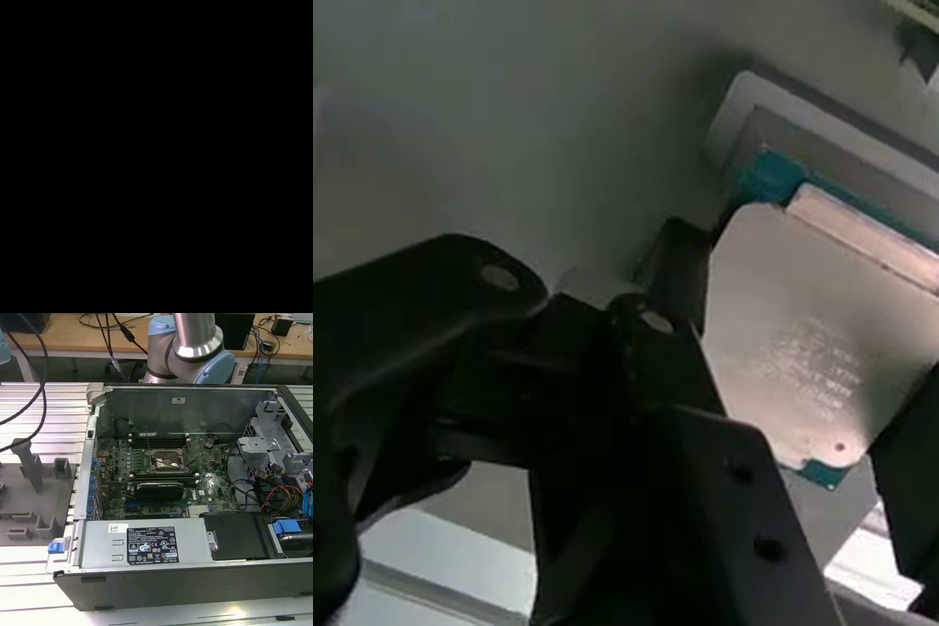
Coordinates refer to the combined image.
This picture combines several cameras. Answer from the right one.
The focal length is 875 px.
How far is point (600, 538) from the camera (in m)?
0.092
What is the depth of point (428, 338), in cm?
9.0
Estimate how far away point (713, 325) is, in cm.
14.3
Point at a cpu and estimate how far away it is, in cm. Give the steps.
Position in the image: (832, 325)
Edge pixels: (708, 267), (916, 383)
Span in the image = √((916 - 708)² + (383 - 267)²) = 238 px
Real span ≈ 4.1 cm
Distance from the camera = focal length · real span / span in the image = 875 · 4.1 / 238 = 15.1 cm
